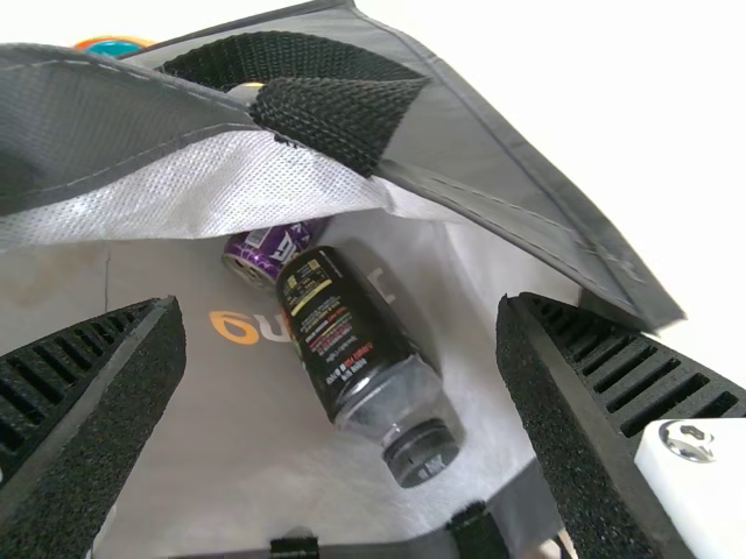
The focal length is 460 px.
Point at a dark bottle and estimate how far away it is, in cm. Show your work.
Position in the image: (344, 332)
Edge pixels: (281, 274), (445, 469)
Span in pixels = √((445 − 281)² + (469 − 274)²) = 255 px
Actual span ≈ 16.3 cm
Depth = focal length × actual span ÷ span in pixels = 460 × 16.3 ÷ 255 = 29.4 cm
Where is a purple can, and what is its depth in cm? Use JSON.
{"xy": [251, 256], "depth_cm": 32.8}
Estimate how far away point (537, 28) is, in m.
0.349
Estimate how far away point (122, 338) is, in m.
0.092
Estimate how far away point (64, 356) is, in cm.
8.4
